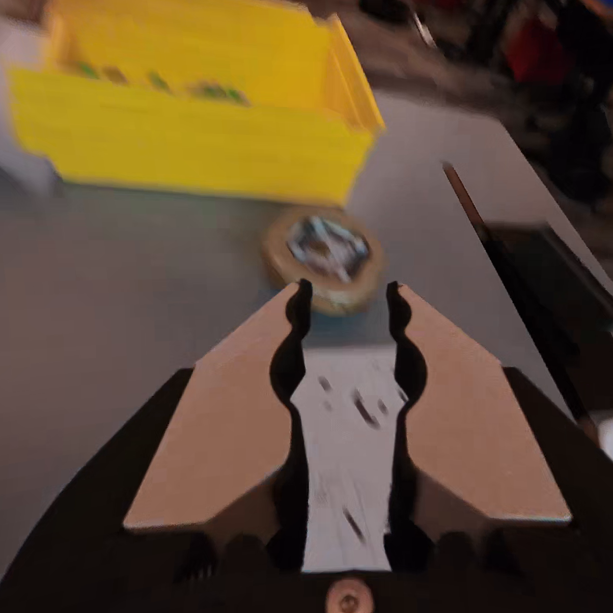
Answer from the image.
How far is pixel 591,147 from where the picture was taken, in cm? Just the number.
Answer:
191
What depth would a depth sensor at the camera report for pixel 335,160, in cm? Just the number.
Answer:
40
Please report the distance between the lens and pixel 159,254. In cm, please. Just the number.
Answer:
37
